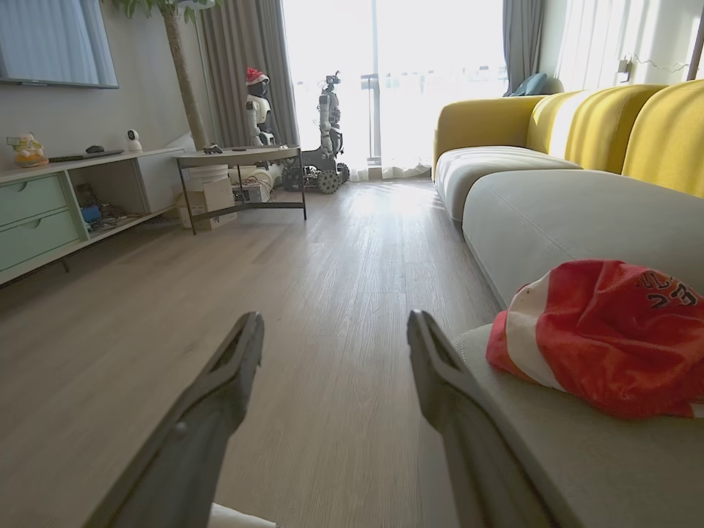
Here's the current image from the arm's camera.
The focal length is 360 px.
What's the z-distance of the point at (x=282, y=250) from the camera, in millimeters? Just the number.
1937
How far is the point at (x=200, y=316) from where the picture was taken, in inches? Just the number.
51
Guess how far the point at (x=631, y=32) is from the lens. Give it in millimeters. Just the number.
2007
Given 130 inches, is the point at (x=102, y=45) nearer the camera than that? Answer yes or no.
yes
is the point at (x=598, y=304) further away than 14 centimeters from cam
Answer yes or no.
yes
